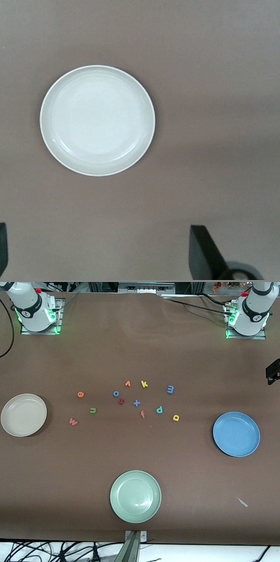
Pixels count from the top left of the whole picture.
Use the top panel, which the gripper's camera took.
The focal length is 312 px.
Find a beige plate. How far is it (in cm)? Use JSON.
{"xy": [97, 120], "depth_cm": 55.5}
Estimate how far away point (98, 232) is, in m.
0.615
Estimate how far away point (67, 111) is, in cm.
54.9
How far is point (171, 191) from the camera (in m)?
0.597
